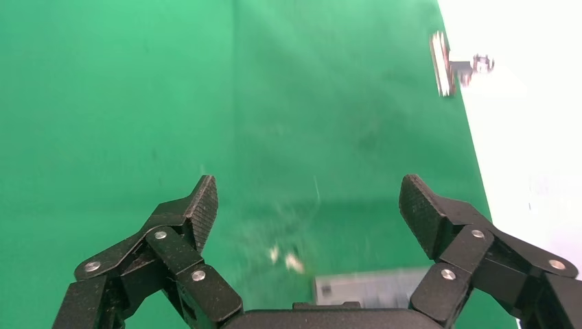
the metal clip at <459, 66> range from camera: 35.5 centimeters
the point at <355, 197> range from camera: 29.7 centimeters
the point at <151, 38> range from camera: 31.7 centimeters
